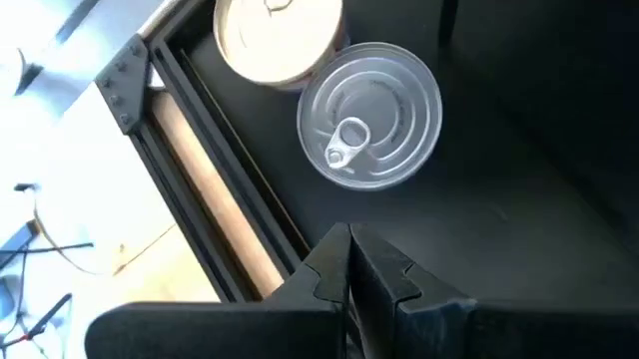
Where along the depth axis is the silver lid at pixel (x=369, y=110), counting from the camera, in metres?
It's roughly 0.196 m from the lens.
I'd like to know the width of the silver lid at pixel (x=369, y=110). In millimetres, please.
I'd put it at 89 mm.
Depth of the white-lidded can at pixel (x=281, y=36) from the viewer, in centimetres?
The depth is 20.0 cm.
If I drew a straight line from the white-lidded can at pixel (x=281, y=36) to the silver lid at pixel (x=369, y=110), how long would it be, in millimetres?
72 mm or so.
